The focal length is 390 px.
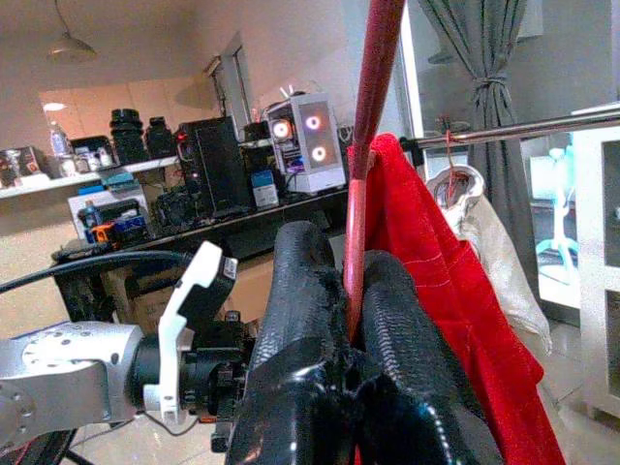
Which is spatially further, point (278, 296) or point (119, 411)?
point (119, 411)

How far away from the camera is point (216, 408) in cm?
23.5

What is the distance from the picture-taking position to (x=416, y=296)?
0.242 ft

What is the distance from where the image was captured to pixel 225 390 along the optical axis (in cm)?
23.6

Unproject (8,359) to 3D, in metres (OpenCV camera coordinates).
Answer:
(-0.181, 0.077, 0.233)

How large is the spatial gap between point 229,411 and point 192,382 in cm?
2.9

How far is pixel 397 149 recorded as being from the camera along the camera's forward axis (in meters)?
0.146

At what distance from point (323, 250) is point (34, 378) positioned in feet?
0.756

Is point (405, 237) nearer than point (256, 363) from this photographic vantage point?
No

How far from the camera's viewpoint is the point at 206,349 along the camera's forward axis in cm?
24.3

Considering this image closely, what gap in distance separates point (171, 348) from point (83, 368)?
0.053 m

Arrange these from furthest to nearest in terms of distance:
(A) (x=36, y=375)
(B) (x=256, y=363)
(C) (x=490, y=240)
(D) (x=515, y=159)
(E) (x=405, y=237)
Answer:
1. (D) (x=515, y=159)
2. (C) (x=490, y=240)
3. (A) (x=36, y=375)
4. (E) (x=405, y=237)
5. (B) (x=256, y=363)

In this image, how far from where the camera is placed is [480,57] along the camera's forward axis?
1.331 metres

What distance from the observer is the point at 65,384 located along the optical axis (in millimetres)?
230

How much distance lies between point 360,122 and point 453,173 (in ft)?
2.258

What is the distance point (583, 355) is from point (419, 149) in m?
0.720

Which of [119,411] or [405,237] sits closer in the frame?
[405,237]

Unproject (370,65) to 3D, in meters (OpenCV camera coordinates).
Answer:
(0.010, -0.028, 0.063)

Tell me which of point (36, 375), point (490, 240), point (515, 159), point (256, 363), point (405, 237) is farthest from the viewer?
point (515, 159)

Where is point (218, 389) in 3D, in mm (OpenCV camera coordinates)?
(-55, 97, 236)

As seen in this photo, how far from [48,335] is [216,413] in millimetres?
122

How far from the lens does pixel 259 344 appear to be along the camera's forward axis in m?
0.062

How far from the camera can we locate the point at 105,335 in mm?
250
